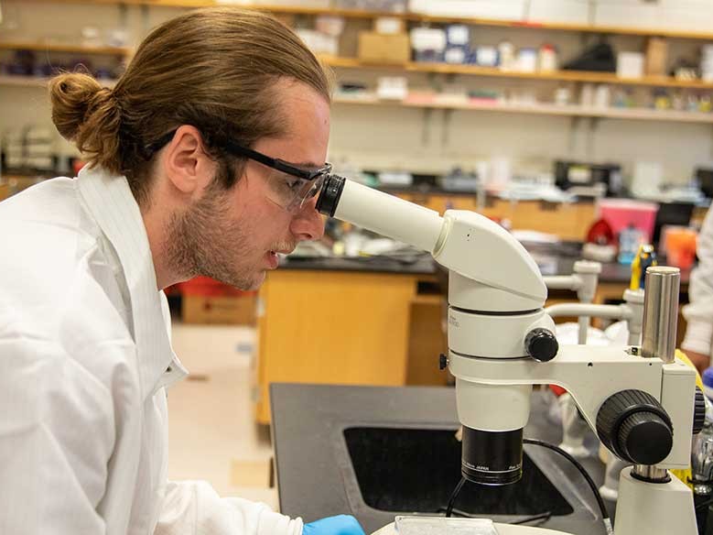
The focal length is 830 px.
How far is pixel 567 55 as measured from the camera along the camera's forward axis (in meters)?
6.48

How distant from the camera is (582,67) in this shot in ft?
20.2

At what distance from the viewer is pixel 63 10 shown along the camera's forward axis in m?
5.92

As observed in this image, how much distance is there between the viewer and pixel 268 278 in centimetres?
325

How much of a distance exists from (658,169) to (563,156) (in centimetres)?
73

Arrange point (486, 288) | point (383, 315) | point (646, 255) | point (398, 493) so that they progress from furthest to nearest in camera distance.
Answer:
point (383, 315), point (398, 493), point (646, 255), point (486, 288)

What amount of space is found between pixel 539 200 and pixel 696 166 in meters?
1.81

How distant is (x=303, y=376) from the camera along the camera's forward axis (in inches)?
135

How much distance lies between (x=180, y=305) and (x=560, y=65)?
11.2 feet

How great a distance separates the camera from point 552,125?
661 cm

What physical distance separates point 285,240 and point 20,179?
5.08 metres

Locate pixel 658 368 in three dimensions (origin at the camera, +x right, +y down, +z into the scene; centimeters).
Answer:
(33, 11, 92)

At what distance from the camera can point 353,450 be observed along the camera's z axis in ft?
4.93

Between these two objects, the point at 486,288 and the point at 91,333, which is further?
the point at 486,288

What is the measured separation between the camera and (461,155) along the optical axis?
6586 millimetres

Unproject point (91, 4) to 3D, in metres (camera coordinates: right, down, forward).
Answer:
(-1.94, -1.92, 5.95)

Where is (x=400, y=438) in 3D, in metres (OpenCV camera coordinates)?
(0.08, 0.31, 1.51)

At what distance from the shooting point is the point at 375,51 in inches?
232

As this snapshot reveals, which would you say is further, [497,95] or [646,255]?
[497,95]

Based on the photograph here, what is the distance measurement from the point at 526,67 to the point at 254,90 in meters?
5.46

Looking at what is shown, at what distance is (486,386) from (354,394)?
2.56 ft

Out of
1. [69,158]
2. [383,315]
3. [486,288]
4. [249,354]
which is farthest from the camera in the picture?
[69,158]

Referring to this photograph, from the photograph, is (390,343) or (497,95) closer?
(390,343)
